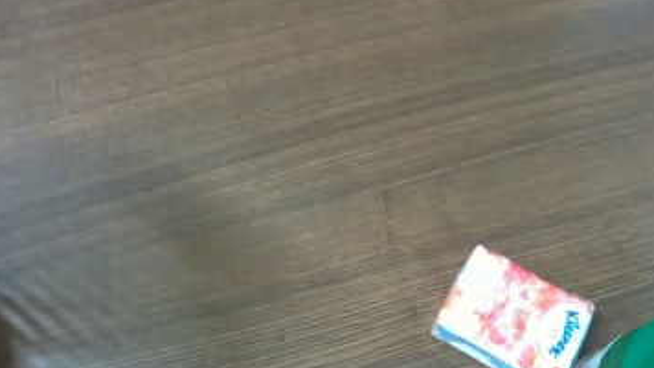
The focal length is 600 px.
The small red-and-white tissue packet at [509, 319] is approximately 7 centimeters in width.
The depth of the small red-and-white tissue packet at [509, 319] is 32 centimeters.
